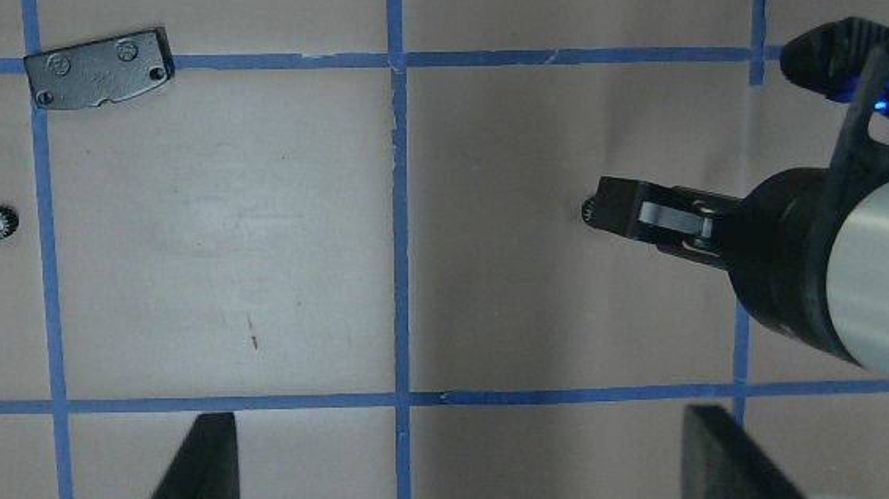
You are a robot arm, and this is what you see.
Compared with the fingertips, the gear sits off to the side by 11 inches to the left.
The camera's distance to the gear comes out to 19 inches.
